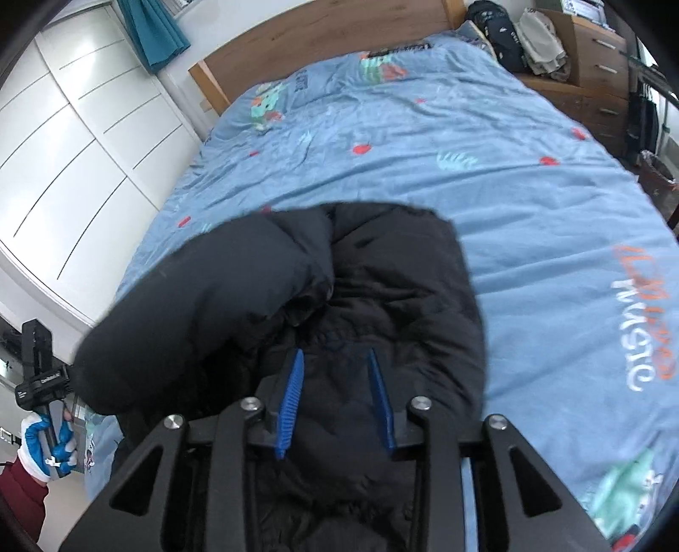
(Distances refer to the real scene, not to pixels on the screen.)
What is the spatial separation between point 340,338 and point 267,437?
137 millimetres

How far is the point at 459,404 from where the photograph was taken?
146mm

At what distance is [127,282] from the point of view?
0.65 m

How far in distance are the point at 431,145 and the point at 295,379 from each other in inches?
19.32

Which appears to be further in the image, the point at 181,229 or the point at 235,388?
the point at 181,229

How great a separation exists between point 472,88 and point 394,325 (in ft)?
2.64

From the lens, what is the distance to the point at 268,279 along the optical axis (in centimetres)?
16.4

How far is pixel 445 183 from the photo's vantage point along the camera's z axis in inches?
13.98

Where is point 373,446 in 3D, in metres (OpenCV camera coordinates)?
(0.022, 0.095, 0.135)

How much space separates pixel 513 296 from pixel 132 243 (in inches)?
55.33

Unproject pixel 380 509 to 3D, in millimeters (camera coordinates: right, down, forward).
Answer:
(28, 139, 118)

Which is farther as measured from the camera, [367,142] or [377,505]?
[367,142]

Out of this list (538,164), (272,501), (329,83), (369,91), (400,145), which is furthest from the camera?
(329,83)

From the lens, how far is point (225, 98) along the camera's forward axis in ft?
3.89

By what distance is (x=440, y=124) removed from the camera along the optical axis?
0.46 meters

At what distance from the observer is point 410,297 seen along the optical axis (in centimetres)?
20.0

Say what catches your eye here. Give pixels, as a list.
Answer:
- wooden headboard (322, 30)

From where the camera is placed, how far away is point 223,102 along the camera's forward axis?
120.8 centimetres
